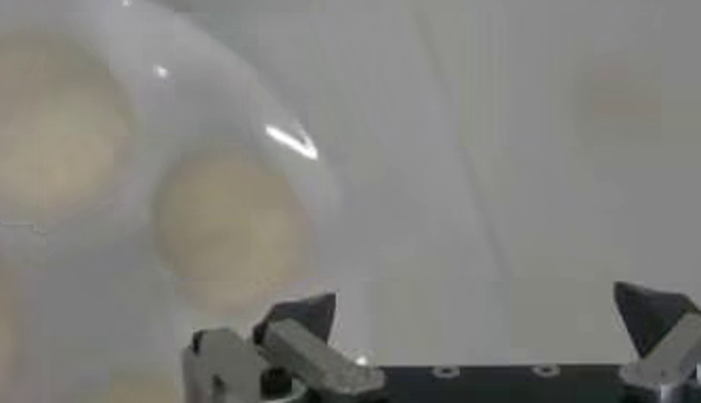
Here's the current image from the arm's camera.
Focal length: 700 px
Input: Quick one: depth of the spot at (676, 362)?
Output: roughly 0.153 m
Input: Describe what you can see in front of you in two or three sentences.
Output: A shiny, pale dish on the left holds several round, cream-coloured items, some of them cut off by the edge of the view. To its right is a mostly bare, light grey surface. The image is blurry, and my gripper's two dark-tipped jaws are visible along the bottom.
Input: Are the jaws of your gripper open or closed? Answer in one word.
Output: Open
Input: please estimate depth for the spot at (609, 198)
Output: roughly 0.519 m
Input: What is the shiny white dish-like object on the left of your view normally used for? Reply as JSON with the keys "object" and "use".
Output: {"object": "white plate", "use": "holding or serving food"}
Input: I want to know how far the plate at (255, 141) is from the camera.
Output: roughly 0.417 m
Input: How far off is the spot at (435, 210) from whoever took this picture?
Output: roughly 0.547 m
